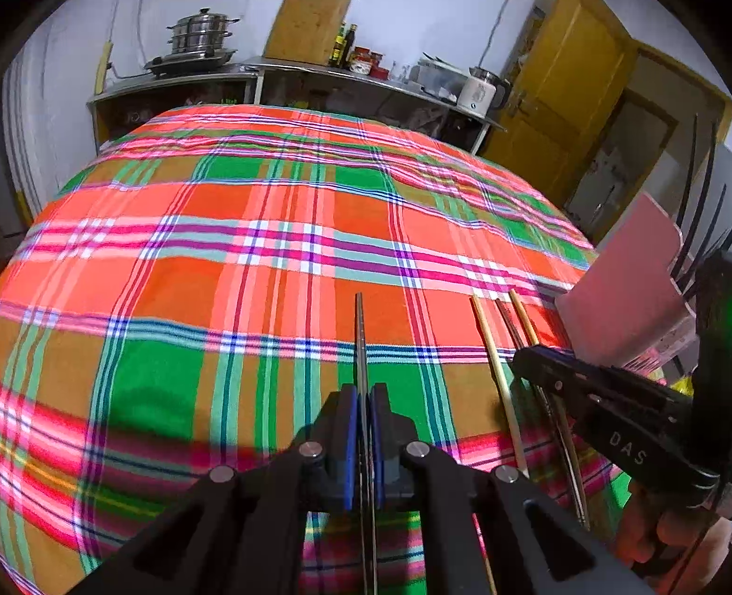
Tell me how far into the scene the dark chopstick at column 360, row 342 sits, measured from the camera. 137mm, roughly.
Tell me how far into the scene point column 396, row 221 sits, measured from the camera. 217mm, roughly.
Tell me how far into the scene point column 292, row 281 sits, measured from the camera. 152mm, roughly.
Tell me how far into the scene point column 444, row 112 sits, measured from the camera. 1272mm, roughly.
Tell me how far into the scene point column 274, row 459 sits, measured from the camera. 69mm, roughly.
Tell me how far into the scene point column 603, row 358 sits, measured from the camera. 166mm, roughly.
